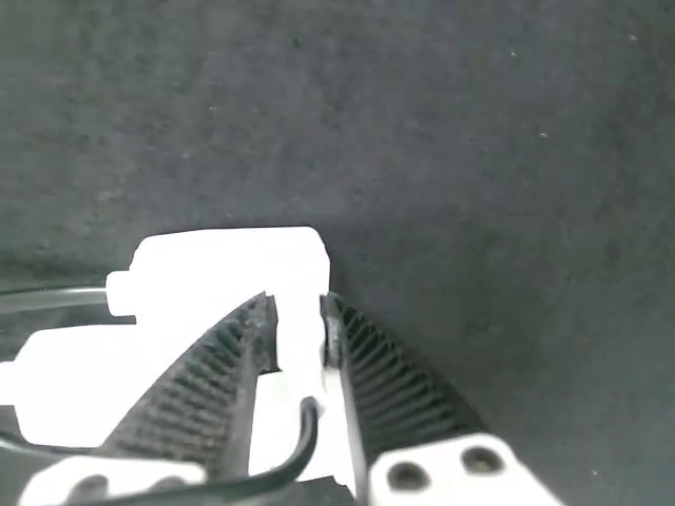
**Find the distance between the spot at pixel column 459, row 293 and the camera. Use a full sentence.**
From the lens, the spot at pixel column 459, row 293 is about 17 cm away.

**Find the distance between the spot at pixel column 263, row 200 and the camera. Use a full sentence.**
From the lens, the spot at pixel column 263, row 200 is about 14 cm away.

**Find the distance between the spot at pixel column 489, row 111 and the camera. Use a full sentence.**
From the lens, the spot at pixel column 489, row 111 is about 14 cm away.

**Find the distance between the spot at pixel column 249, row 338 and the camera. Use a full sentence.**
From the lens, the spot at pixel column 249, row 338 is about 11 cm away.

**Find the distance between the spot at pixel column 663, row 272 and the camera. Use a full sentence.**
From the lens, the spot at pixel column 663, row 272 is about 17 cm away.

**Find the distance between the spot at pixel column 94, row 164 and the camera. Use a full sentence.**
From the lens, the spot at pixel column 94, row 164 is about 13 cm away.

